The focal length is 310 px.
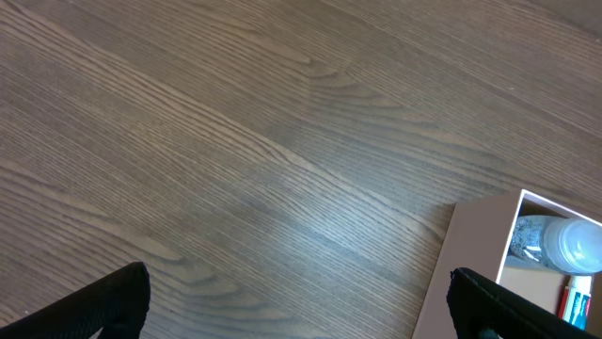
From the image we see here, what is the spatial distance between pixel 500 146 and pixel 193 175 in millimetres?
385

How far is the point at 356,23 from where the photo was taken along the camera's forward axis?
1.362 ft

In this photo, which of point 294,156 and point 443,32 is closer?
point 294,156

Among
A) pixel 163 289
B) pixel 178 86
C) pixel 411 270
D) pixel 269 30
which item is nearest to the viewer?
pixel 163 289

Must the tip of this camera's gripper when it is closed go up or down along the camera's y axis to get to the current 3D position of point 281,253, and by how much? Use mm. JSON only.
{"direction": "down", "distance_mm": 58}

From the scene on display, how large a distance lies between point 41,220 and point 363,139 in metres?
0.370

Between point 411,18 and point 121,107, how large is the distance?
1.305ft

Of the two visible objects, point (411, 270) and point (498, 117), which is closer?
point (411, 270)

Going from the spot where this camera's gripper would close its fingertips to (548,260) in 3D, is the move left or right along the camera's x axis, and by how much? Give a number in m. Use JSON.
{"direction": "right", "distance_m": 0.202}

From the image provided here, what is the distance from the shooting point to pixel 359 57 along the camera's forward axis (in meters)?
0.403

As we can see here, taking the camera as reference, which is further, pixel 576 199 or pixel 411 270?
pixel 576 199

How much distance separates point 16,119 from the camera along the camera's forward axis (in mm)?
345

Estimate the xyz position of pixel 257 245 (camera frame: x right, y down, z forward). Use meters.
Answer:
(-0.050, 0.082, 0.337)

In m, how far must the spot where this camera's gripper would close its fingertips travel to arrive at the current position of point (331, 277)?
0.258

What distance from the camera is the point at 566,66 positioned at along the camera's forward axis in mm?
430

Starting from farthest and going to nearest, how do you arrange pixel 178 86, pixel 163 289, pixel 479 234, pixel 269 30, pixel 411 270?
pixel 269 30 > pixel 178 86 > pixel 411 270 > pixel 163 289 > pixel 479 234

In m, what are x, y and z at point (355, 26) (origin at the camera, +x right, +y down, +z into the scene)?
(0.071, -0.195, 0.414)

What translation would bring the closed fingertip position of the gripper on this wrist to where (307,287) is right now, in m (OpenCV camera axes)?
(0.006, 0.094, 0.237)

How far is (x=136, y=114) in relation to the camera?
0.359 meters

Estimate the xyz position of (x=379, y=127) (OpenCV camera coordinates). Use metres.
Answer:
(0.096, -0.054, 0.382)

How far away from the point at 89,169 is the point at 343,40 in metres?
0.347

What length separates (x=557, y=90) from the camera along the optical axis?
419 mm

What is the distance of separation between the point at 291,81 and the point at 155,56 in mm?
171

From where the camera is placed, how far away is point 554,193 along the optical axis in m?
0.383

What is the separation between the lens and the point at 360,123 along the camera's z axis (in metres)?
0.381

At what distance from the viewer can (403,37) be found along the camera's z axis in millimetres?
417

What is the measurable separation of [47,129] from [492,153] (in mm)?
538
